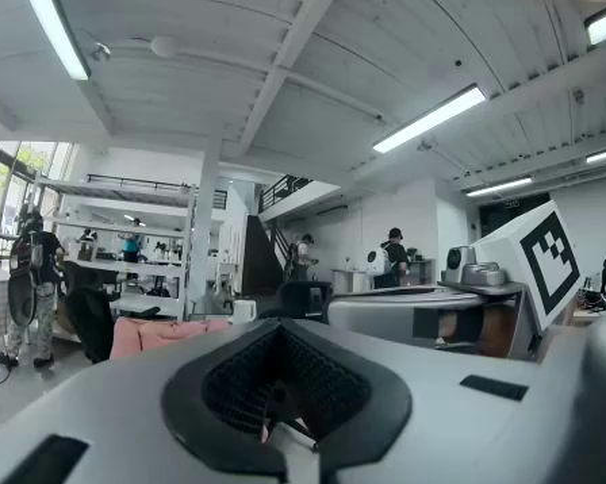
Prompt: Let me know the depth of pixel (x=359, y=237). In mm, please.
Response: Depth: 5184 millimeters.

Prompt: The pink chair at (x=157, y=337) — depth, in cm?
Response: Its depth is about 91.0 centimeters.

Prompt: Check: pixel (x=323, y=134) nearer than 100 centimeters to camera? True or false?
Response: false

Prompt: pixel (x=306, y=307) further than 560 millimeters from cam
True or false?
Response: true

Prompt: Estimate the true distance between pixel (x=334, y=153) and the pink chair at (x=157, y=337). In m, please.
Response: About 3.321 meters apart.

